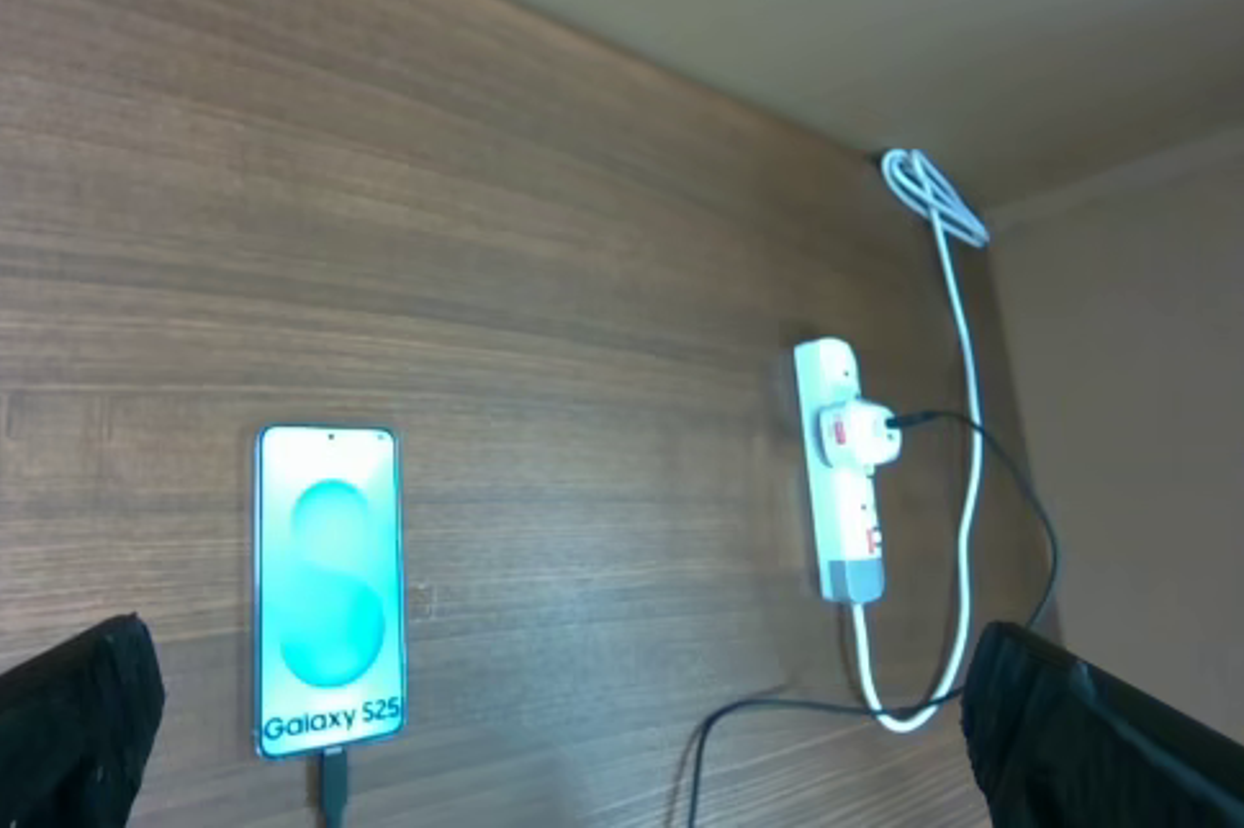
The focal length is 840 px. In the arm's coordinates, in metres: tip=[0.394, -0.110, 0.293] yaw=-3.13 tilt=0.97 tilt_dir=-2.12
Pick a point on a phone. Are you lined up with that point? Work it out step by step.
Phone: pixel (330, 636)
Going straight down, the gripper lands at: (84, 640)
Error right in the image ≈ 0.099 m
Error up in the image ≈ 0.003 m
Image right, in the arm's axes = (cos(yaw), sin(yaw)) = (cos(-3.13), sin(-3.13)) = (-1.000, -0.012)
Image up, in the arm's axes = (-sin(yaw), cos(yaw)) = (0.012, -1.000)
Move = error right × image right + error up × image up = 0.099 × (-1.000, -0.012) + 0.003 × (0.012, -1.000) = (-0.099, -0.004) m
New position = tip + move = (0.394, -0.110) + (-0.099, -0.004) = (0.295, -0.114) m
Distance to move = √((-0.099)² + (-0.004)²) = 0.099 m
Lined up (within 0.02 m)? 0.099 ≥ 0.02, so no
